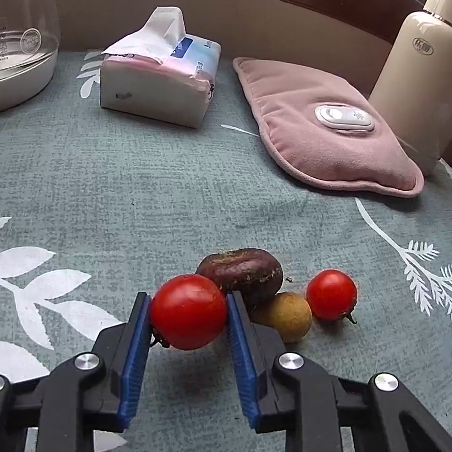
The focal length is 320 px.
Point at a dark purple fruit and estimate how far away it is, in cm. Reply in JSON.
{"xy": [239, 270], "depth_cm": 12.9}
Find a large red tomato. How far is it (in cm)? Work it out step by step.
Position in the image: (188, 311)
Opposite edges: (162, 338), (216, 284)
Size in pixels = √((216 − 162)² + (338 − 284)²) = 76 px
Physical size ≈ 2.8 cm
Distance = focal length × physical size ÷ size in pixels = 320 × 2.8 ÷ 76 = 11.8 cm
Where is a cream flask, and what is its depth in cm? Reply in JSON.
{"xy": [436, 70], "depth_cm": 23.4}
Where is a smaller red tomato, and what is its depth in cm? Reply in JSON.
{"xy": [331, 294], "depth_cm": 14.5}
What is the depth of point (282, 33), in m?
0.43
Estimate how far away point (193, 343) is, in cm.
11.0
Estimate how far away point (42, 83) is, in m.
0.27
